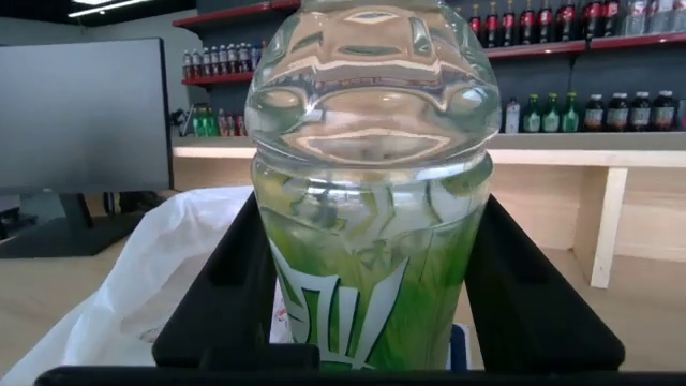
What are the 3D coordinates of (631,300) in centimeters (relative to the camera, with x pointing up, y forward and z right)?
(-13.2, 42.4, 35.0)

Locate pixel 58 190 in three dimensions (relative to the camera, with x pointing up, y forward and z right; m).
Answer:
(0.003, 0.719, -0.586)

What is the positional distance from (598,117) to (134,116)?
1.732 m

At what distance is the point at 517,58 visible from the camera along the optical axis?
5.578 feet

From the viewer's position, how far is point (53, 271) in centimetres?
62.0

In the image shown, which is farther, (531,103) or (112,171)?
(531,103)

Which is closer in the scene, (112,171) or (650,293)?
(650,293)

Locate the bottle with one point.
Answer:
[370,204]

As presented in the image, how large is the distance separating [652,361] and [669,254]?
0.241 m

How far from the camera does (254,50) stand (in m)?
1.871

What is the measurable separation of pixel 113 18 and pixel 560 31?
385.5 cm

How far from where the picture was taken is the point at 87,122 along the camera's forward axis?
0.701m

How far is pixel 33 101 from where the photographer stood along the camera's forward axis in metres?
0.693

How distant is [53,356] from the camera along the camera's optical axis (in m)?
0.353

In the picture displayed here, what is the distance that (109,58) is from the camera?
65.1 cm

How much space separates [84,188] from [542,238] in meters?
0.868

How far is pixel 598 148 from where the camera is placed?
436mm

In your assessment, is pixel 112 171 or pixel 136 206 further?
pixel 136 206
